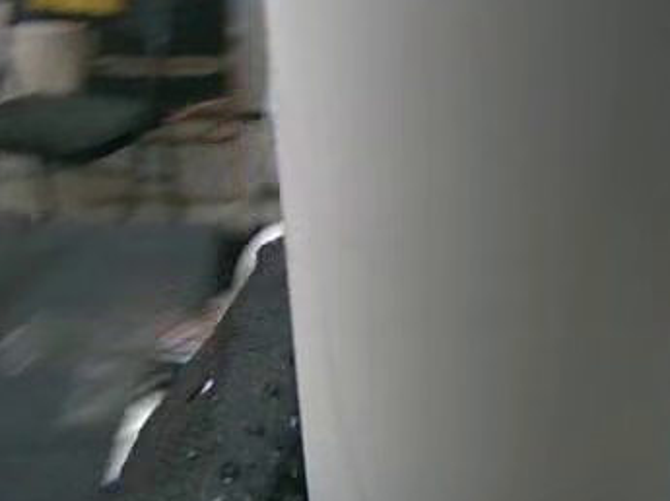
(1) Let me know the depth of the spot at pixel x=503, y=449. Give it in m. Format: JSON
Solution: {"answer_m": 0.062}
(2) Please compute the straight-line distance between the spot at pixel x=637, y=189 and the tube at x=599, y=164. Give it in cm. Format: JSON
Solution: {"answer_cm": 0.3}
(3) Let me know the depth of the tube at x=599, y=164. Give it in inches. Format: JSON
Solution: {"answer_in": 1.8}
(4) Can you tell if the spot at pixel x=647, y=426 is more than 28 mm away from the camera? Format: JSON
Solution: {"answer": true}
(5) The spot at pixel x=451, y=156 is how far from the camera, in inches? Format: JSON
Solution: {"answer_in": 1.9}
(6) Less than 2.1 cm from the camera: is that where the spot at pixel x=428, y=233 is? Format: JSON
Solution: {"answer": false}
